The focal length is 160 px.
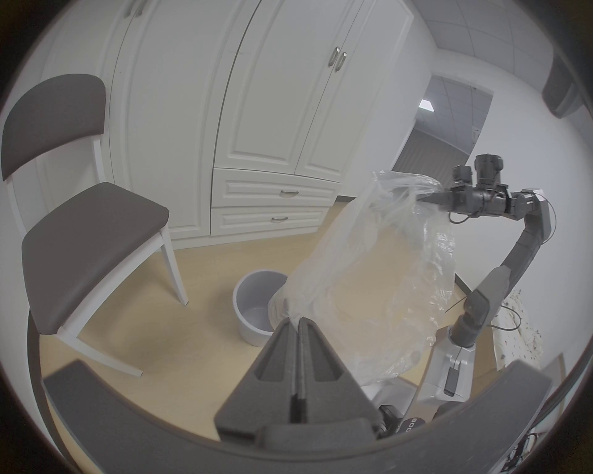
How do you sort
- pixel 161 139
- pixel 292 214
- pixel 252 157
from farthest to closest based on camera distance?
pixel 292 214 > pixel 252 157 > pixel 161 139

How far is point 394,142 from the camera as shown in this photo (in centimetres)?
185.1

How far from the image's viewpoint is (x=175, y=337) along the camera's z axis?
436 millimetres

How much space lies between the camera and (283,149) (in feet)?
2.21

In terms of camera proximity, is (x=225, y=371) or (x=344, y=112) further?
(x=344, y=112)

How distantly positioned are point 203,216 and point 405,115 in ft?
8.60

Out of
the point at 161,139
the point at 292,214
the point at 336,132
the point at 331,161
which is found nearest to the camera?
the point at 161,139

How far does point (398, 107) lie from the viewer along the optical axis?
1432 mm

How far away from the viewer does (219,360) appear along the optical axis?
44.0 centimetres

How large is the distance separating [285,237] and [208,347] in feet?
2.62

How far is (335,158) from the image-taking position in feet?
2.81

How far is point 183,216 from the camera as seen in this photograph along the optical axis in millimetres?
628

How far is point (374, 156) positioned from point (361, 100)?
141.2cm

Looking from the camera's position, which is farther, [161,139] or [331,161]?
[331,161]

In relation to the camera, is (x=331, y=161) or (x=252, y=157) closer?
(x=252, y=157)

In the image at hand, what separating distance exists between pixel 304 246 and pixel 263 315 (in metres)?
0.58

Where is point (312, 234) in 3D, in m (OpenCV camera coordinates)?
(0.125, -0.028, 1.255)

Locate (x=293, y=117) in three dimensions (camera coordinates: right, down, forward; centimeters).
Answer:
(-1.0, -51.6, 58.9)

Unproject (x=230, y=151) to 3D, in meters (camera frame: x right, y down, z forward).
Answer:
(-0.261, -0.343, 0.561)

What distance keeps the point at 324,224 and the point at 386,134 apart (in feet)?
4.99

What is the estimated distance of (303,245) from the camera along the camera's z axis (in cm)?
110.6

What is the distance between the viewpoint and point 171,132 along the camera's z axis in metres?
0.40

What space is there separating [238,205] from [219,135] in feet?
1.09
